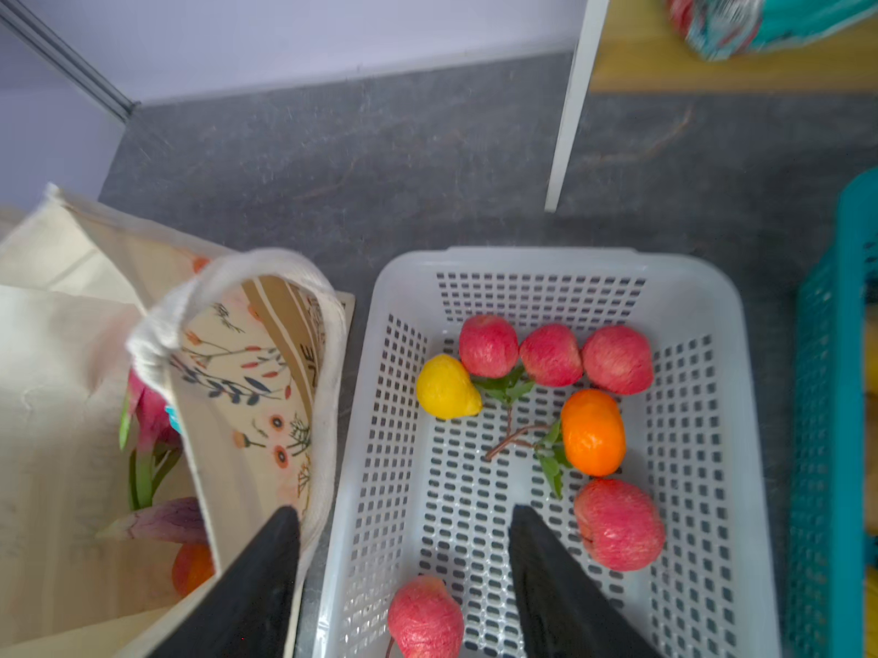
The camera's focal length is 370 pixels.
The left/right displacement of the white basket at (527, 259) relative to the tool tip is 10cm right.
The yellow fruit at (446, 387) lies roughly 24cm from the fingertips.
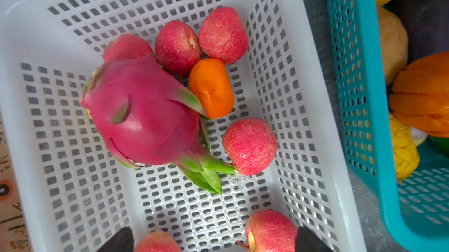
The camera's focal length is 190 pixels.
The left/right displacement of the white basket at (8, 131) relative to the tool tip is 18cm left.
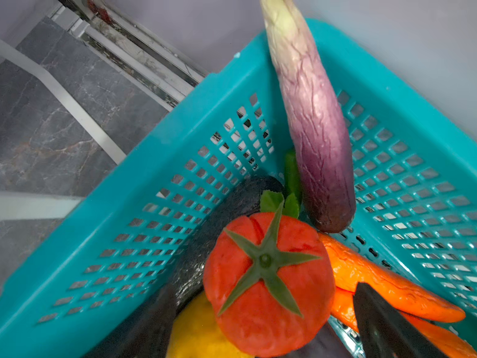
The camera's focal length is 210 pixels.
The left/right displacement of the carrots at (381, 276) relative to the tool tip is 9cm right.
